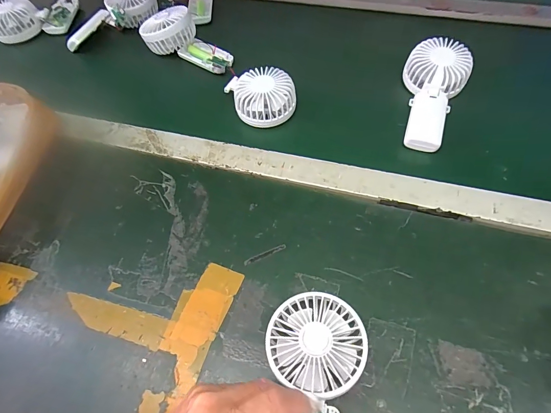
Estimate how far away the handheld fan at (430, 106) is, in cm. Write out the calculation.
Edges: (451, 38), (406, 147)
Real size ≈ 16.2 cm
Size in the image = sqrt((451 - 406)^2 + (147 - 38)^2) = 118 px
Focal length ≈ 330 px
Depth = focal length * real size / size in the image = 330 * 16.2 / 118 = 45.3 cm
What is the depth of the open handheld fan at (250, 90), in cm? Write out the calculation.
Edges: (194, 38), (278, 125)
Real size ≈ 18.5 cm
Size in the image = sqrt((278 - 194)^2 + (125 - 38)^2) = 121 px
Depth = focal length * real size / size in the image = 330 * 18.5 / 121 = 50.5 cm
